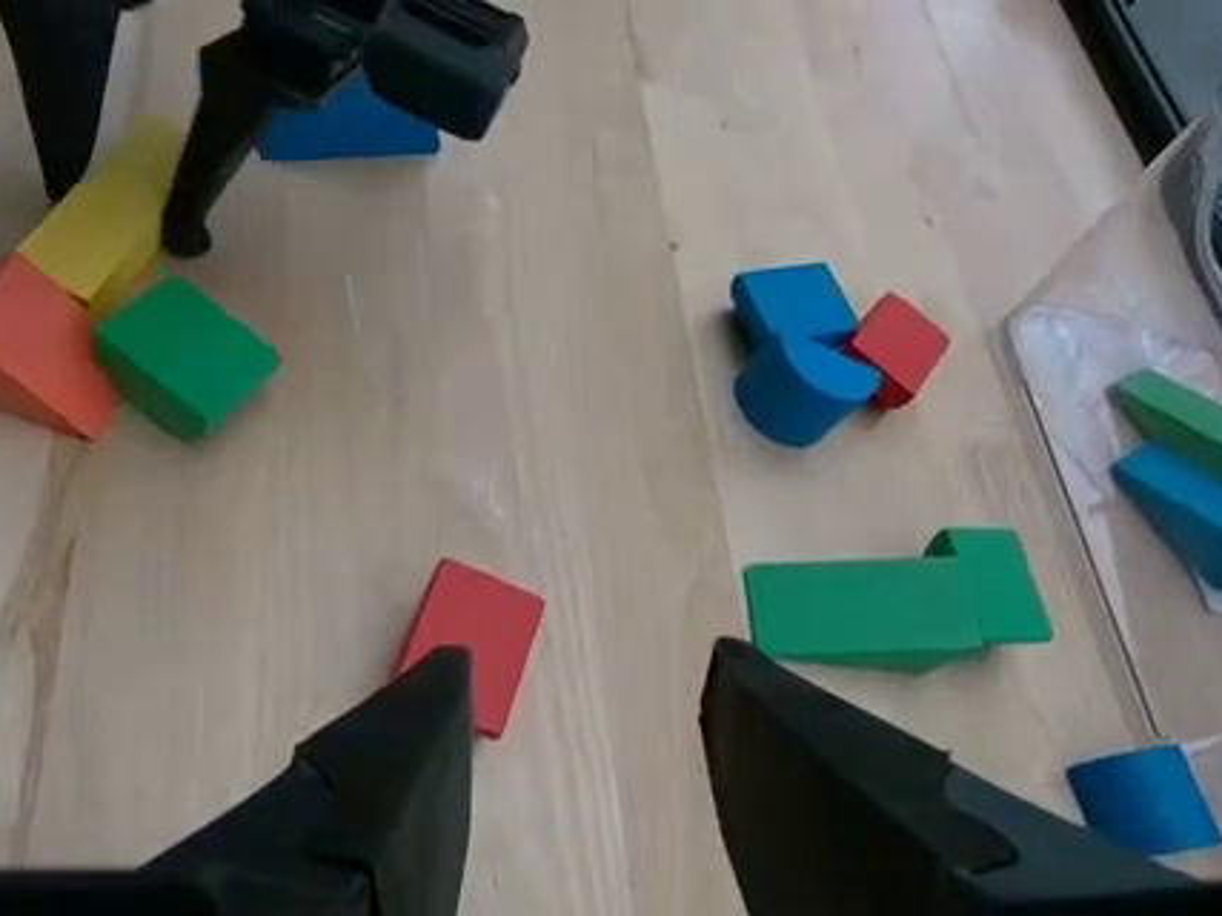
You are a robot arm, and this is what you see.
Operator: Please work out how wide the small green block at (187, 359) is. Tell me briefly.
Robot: Somewhere near 3.9 cm.
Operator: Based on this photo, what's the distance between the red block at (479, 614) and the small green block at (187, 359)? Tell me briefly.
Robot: Estimated: 10.0 cm.
